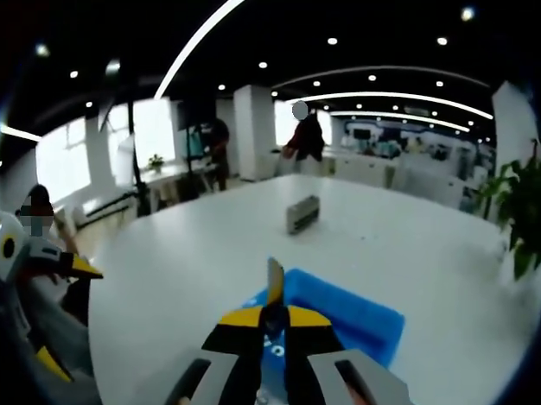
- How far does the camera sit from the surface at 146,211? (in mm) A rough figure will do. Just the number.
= 773
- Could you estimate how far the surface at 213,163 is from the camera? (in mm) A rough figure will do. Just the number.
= 2389
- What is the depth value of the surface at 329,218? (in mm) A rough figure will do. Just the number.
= 524
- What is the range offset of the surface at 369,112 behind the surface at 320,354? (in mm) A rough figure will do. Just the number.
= 4517
